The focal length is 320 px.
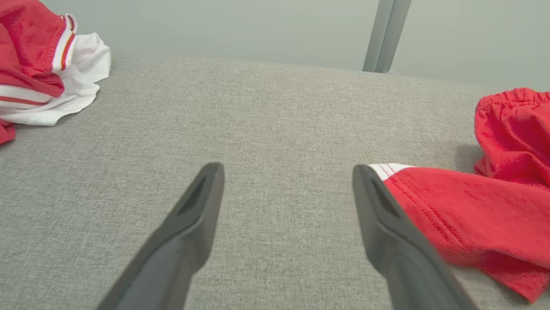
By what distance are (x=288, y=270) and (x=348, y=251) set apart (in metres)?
0.040

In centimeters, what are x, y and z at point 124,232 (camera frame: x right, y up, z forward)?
(-9.4, -4.8, 20.0)

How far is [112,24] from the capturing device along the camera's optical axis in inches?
28.11

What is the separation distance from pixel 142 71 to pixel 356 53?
52.7cm

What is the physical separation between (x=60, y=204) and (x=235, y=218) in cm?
11.8

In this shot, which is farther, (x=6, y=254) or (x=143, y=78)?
(x=143, y=78)

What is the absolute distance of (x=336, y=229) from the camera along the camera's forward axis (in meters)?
0.212

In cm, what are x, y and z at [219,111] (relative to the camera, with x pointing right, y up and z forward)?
(-5.4, 4.2, 31.1)

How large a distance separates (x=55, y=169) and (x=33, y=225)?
0.051m

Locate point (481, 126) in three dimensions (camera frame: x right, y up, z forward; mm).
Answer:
(155, 22, 238)

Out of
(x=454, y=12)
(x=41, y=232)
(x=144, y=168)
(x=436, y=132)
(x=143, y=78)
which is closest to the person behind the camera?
(x=41, y=232)

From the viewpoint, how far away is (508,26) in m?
0.713

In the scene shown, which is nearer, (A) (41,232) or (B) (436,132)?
(A) (41,232)

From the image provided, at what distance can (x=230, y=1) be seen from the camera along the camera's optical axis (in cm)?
68.7

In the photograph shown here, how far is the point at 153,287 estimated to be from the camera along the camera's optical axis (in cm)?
6.5

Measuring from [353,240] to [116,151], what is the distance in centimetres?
19.3

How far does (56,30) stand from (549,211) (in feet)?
1.366

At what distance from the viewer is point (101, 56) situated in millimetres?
364

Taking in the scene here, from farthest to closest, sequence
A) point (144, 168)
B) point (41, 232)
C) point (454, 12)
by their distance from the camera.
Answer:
point (454, 12)
point (144, 168)
point (41, 232)

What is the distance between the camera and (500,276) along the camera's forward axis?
7.30 inches

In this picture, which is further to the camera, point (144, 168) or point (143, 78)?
point (143, 78)

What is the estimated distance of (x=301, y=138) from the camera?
28.6 cm

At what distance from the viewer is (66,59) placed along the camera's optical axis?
0.297 metres
